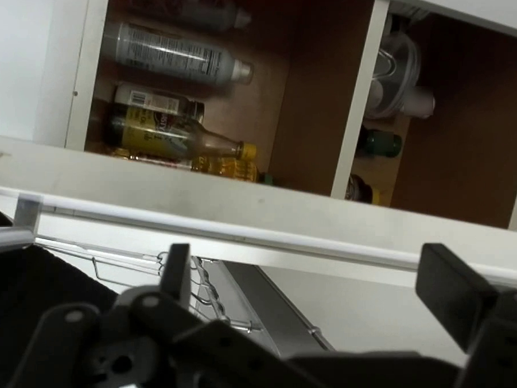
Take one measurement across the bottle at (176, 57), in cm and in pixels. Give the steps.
True span ≈ 5.1 cm
Opposite edges: (172, 76), (181, 38)
Span in the image = √((181 - 172)² + (76 - 38)²) = 39 px
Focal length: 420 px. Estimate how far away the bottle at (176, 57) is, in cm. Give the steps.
Distance from the camera = focal length × true span / span in the image = 420 × 5.1 / 39 = 54.9 cm
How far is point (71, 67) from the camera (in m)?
0.421
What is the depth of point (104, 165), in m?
0.154
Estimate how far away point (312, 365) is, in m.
0.093
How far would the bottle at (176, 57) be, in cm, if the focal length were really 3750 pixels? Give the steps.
Distance from the camera = focal length × true span / span in the image = 3750 × 5.1 / 39 = 490.4 cm
